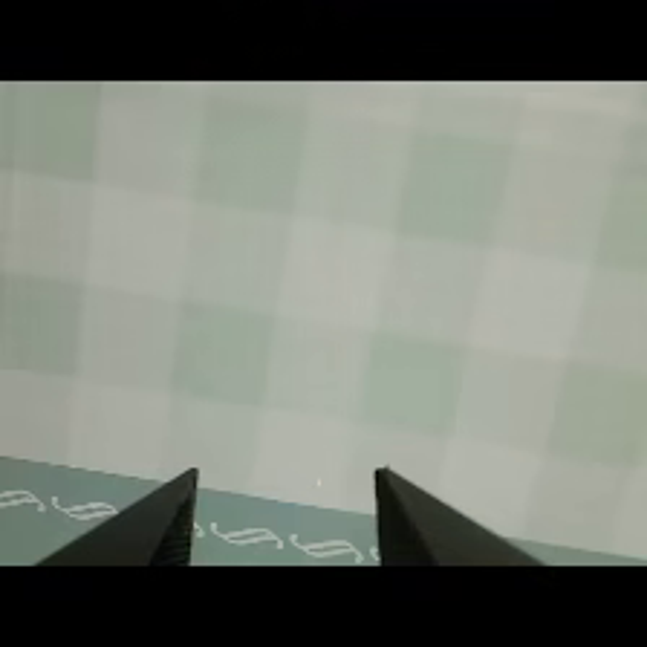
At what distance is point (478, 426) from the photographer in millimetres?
282

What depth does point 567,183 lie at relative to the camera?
0.263m

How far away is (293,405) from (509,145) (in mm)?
137

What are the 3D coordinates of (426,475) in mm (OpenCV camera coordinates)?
(63, 50, 287)

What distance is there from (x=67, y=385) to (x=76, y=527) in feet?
0.213

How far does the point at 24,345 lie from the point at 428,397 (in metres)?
0.175

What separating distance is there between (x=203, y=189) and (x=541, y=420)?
0.171 meters

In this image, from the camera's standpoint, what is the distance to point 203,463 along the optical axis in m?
0.294

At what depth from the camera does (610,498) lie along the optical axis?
28.4cm

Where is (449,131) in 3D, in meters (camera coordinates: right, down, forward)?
(0.066, -0.090, 0.262)

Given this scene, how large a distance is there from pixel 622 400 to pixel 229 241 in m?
0.176

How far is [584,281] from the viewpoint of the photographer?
27.0 centimetres

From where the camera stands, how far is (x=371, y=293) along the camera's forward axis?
275mm

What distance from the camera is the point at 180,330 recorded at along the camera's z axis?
11.12 inches

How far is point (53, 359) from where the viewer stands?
288 millimetres

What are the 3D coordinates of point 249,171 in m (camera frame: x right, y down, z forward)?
(-0.013, -0.076, 0.268)

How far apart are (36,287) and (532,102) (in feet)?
0.701

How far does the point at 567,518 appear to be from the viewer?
28.7cm
